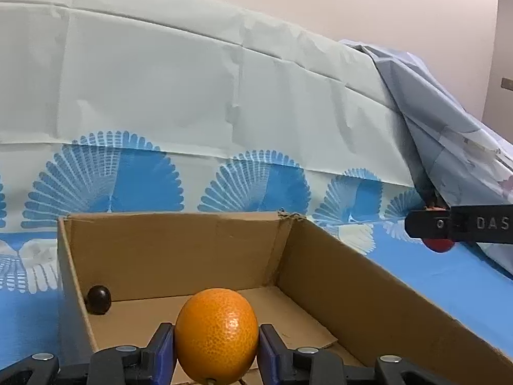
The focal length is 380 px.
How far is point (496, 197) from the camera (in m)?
0.806
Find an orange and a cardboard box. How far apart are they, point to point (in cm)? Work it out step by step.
Orange: at (216, 324), depth: about 13.3 cm
Cardboard box: at (307, 285), depth: about 45.2 cm
Difference in the image plane: about 11.1 cm
Depth difference = 45.2 - 13.3 = 31.9 cm
Distance = sqrt(difference in the image plane^2 + depth difference^2) = sqrt(11.1^2 + 31.9^2) = 33.8 cm
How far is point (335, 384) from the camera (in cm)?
8.3
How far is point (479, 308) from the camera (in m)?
0.585
